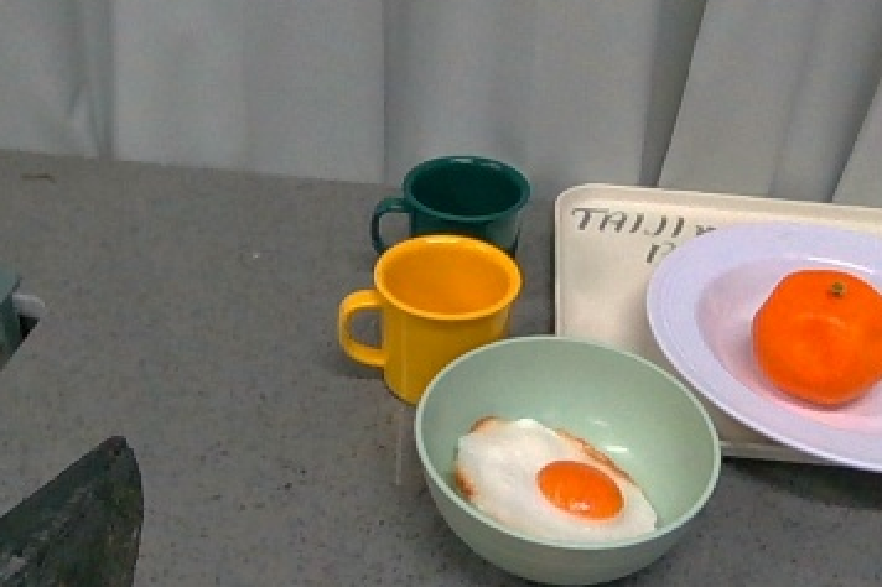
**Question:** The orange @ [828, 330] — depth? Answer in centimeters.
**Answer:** 51.9 centimeters.

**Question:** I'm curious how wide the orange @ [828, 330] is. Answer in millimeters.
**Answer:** 72 millimeters.

